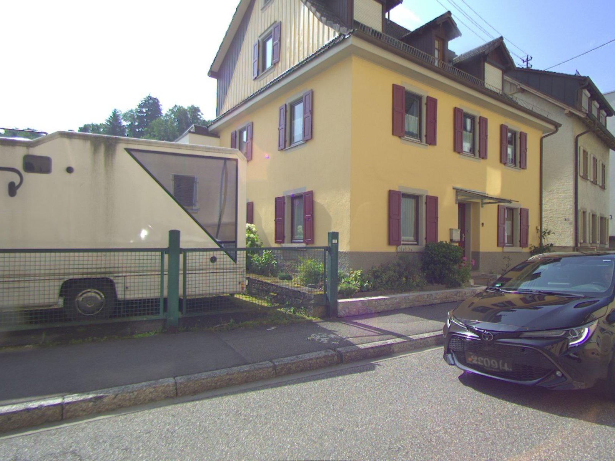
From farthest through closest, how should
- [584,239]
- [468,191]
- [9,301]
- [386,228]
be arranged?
[584,239] → [468,191] → [386,228] → [9,301]

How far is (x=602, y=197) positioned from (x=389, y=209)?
61.9ft

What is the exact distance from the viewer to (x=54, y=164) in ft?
20.8

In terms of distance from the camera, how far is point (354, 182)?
9017mm

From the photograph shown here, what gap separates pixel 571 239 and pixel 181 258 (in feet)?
55.8

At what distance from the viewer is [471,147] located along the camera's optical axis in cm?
1194

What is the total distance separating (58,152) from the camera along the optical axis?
6333 mm

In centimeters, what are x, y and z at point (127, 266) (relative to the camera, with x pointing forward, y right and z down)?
(681, -319, 62)

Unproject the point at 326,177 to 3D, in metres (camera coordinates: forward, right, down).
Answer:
(9.62, 0.48, -1.29)

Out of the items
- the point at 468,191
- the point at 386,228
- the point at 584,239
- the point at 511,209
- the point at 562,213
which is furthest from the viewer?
the point at 584,239

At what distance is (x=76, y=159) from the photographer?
644 centimetres

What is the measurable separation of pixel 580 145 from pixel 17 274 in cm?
2165

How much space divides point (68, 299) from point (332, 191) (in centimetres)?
585

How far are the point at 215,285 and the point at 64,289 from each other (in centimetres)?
247

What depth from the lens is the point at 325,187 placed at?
9.61 metres

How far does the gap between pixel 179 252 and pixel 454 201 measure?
839 centimetres

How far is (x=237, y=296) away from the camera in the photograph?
8880mm

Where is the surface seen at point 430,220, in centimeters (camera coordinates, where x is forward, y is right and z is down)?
(1061, 350, -28)

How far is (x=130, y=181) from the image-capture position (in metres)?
6.77

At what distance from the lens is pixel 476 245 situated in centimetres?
1205

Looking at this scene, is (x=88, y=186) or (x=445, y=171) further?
(x=445, y=171)

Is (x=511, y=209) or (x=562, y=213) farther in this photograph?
(x=562, y=213)

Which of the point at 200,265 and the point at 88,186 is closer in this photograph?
the point at 88,186
